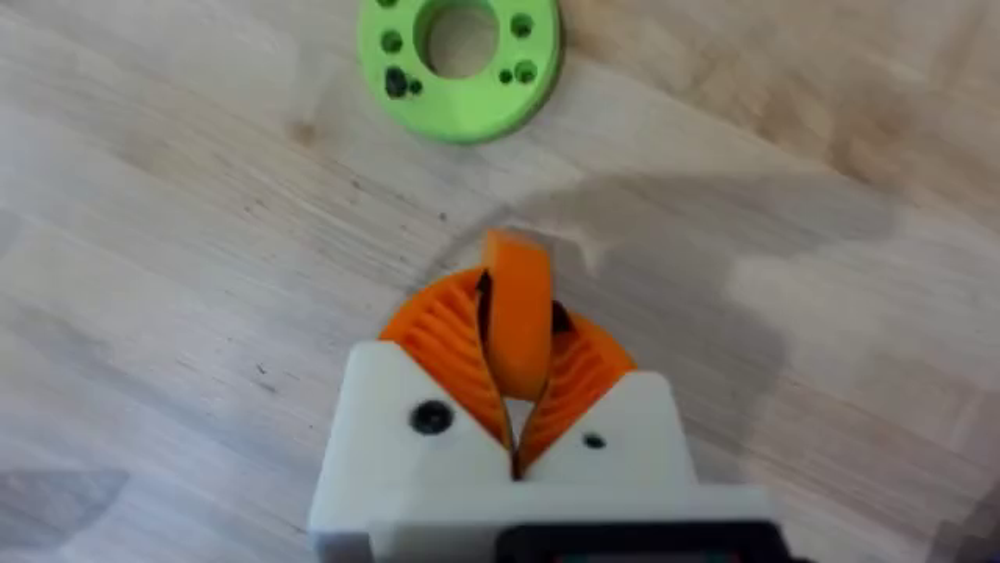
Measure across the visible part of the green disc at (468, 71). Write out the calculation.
True span ~ 8.4 cm
Edges: (364, 71), (557, 71)
Apparent span = 557 - 364 = 193 px
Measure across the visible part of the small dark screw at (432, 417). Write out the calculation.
True span ~ 1.0 cm
Edges: (411, 417), (452, 417)
Apparent span = 452 - 411 = 41 px
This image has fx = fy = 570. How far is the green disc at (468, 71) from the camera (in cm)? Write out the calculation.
Distance = focal length * true span / apparent span = 570 * 8.4 / 193 = 24.8 cm
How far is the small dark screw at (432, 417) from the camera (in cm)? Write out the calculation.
Distance = focal length * true span / apparent span = 570 * 1.0 / 41 = 13.9 cm
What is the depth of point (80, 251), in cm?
29.5
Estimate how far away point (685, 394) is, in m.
0.27
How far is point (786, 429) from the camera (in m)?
0.27
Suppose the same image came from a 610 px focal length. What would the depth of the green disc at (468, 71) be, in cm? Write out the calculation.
Distance = focal length * true span / apparent span = 610 * 8.4 / 193 = 26.5 cm
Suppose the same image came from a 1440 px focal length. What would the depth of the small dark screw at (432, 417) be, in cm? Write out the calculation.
Distance = focal length * true span / apparent span = 1440 * 1.0 / 41 = 35.1 cm
